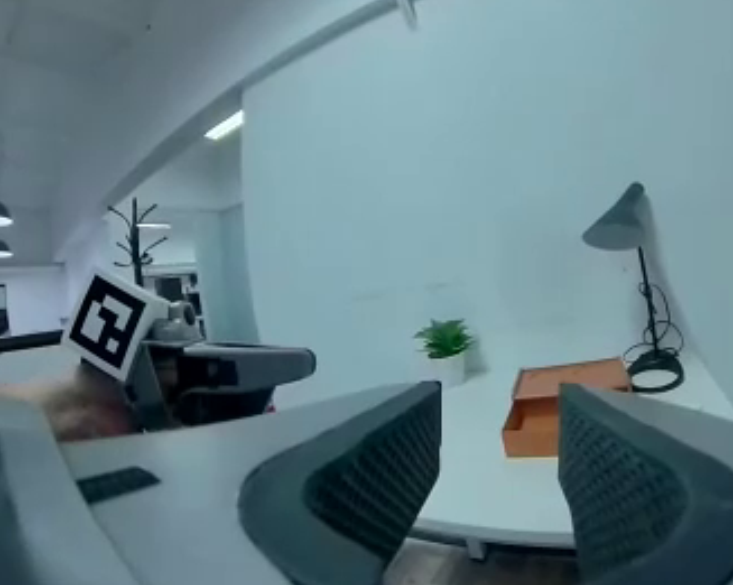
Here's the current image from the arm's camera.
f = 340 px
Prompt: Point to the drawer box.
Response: x=536, y=440

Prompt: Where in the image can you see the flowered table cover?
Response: can't see any flowered table cover

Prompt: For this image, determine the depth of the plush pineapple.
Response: not in this picture

